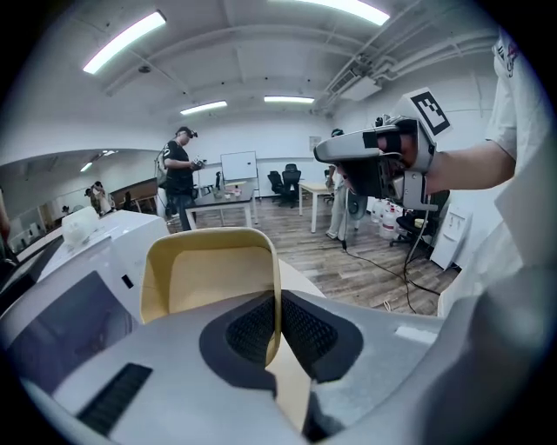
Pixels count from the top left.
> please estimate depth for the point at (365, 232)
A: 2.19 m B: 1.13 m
A
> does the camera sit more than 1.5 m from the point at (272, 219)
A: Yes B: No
A
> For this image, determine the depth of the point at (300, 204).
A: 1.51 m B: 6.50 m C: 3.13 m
C
